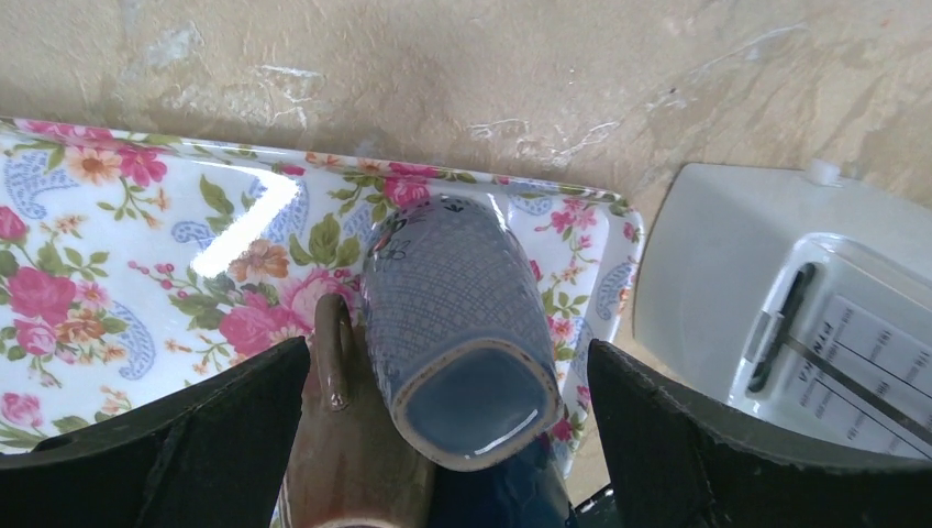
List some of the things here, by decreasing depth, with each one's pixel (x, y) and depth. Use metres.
dark blue mug: [525, 490]; 0.194 m
floral tray: [136, 268]; 0.187 m
white kitchen scale: [796, 300]; 0.161 m
brown ceramic mug: [350, 465]; 0.152 m
blue ceramic mug: [459, 349]; 0.119 m

